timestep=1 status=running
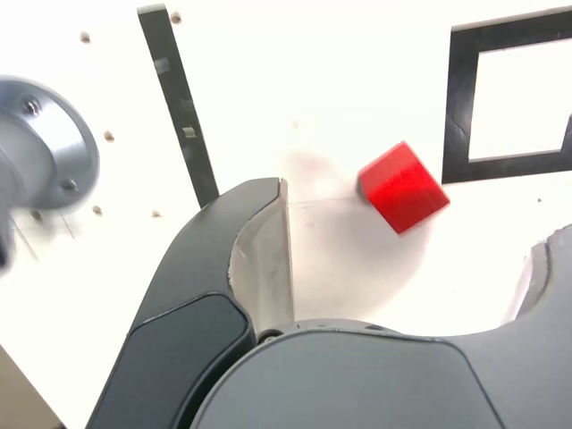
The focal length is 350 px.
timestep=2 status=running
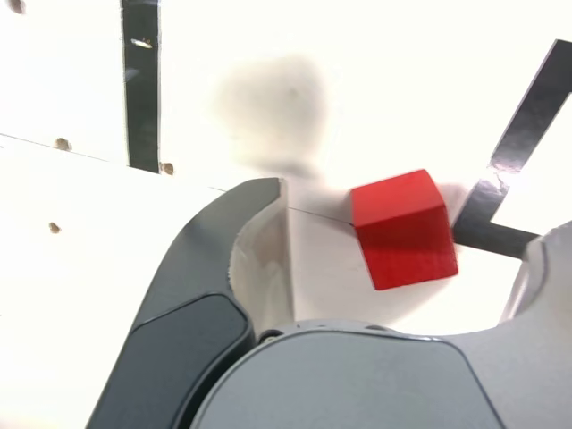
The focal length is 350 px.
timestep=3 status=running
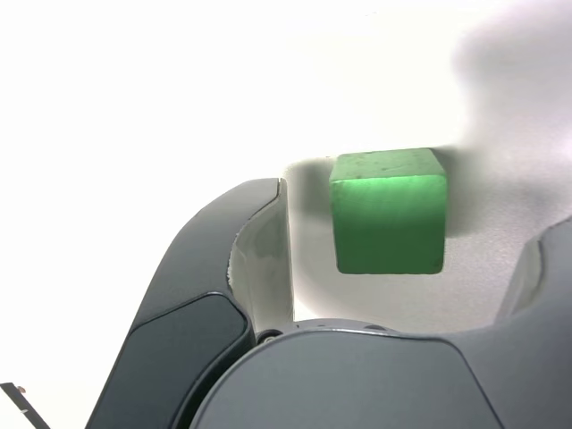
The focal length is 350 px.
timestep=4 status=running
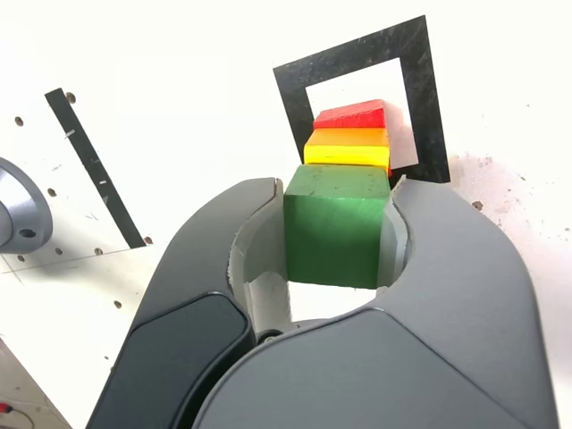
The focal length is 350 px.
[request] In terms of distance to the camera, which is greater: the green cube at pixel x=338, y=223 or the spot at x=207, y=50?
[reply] The spot at x=207, y=50 is the more distant one.
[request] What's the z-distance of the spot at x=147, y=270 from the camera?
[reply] It's 34.4 centimetres away.
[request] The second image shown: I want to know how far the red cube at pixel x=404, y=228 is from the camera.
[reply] Depth: 15.4 centimetres.
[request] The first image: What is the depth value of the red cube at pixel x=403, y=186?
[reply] Approximately 22.4 centimetres.
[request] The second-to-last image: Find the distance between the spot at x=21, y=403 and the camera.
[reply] It's about 31.8 centimetres away.
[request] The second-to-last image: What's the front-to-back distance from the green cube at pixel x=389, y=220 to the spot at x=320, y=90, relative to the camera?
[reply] I'd say 3.3 centimetres.
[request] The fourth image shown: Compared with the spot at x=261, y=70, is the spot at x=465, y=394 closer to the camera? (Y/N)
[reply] Y.
